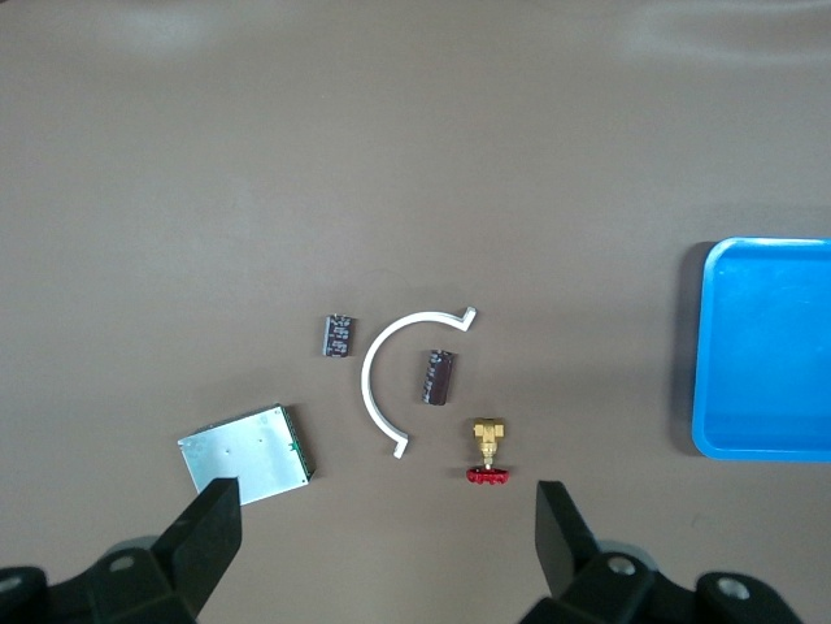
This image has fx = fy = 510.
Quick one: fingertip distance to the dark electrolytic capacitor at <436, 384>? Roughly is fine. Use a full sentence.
The distance from the fingertips to the dark electrolytic capacitor at <436, 384> is 0.43 m.
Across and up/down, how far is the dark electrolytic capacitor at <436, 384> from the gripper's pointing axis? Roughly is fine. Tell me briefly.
It's 0.03 m to the right and 0.05 m down.
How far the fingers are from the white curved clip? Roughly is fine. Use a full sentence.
Measured from the fingertips, the white curved clip is 0.43 m away.
